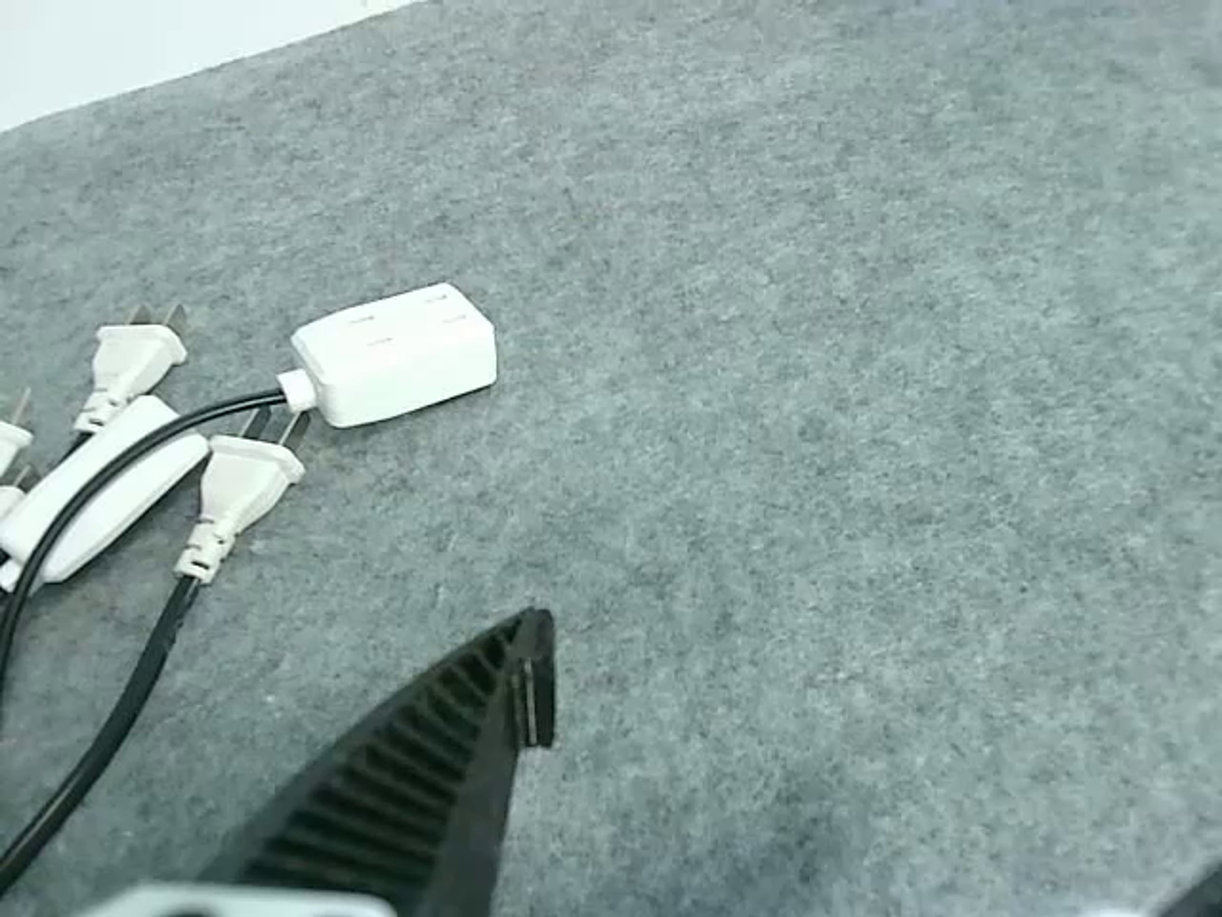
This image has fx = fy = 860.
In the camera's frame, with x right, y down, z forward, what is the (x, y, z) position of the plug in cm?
(-10.1, 0.7, 22.2)
